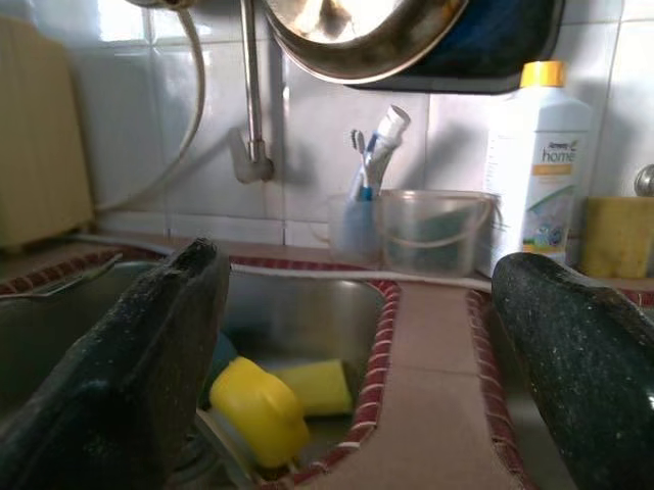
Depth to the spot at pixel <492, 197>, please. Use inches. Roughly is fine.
About 17 inches.
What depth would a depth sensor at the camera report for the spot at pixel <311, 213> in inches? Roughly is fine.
About 22 inches.
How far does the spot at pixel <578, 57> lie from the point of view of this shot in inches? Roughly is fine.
About 18 inches.
